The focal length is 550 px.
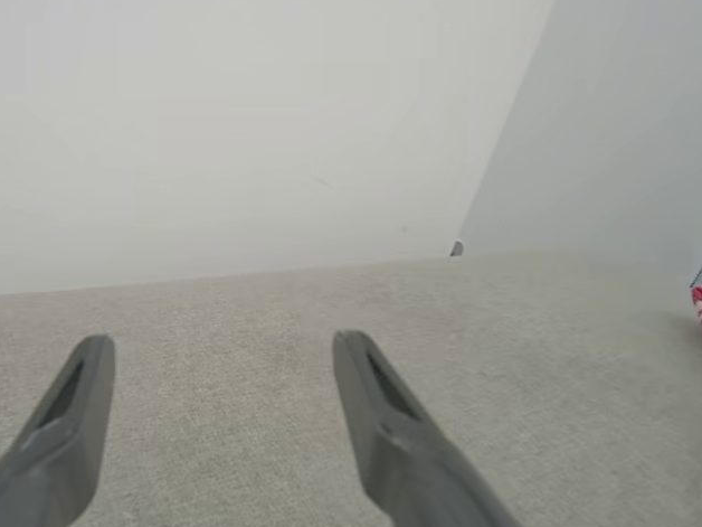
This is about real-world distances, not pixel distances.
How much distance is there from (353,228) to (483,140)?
0.206 m

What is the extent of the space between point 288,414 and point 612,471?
16.0 centimetres

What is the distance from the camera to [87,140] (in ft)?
1.390

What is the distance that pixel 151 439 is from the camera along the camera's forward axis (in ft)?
0.746

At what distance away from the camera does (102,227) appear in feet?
1.538

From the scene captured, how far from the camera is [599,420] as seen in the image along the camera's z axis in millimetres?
333

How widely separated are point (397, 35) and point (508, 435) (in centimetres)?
42.1

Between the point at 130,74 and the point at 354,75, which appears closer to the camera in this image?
the point at 130,74

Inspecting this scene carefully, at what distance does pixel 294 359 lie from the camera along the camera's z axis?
306 millimetres

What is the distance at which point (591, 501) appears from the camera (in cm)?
27.5

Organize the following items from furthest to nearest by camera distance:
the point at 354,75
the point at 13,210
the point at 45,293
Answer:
the point at 354,75 > the point at 13,210 > the point at 45,293

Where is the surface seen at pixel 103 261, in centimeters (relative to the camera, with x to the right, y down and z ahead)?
(-23.0, -0.3, 48.6)

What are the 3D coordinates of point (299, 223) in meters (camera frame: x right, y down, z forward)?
(-0.058, -0.046, 0.623)

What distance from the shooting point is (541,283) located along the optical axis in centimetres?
50.0

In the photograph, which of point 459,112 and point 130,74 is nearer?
point 130,74

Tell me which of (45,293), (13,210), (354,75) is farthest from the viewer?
(354,75)

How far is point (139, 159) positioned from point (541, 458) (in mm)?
373

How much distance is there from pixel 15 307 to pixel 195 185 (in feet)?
0.822

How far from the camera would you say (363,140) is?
619mm

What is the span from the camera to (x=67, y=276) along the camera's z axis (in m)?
0.469

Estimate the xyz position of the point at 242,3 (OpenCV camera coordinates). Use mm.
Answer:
(-89, -217, 451)

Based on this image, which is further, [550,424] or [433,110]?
[433,110]

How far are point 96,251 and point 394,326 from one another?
28.4 cm
